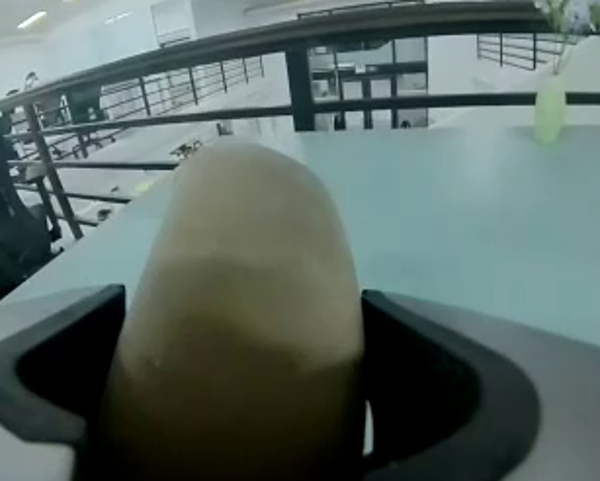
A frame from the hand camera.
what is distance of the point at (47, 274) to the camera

12.3 inches

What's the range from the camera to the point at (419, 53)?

231.7 inches

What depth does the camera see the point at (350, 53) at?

246.5 inches

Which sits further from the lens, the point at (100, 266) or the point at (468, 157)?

the point at (468, 157)

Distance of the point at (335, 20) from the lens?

22.8 inches

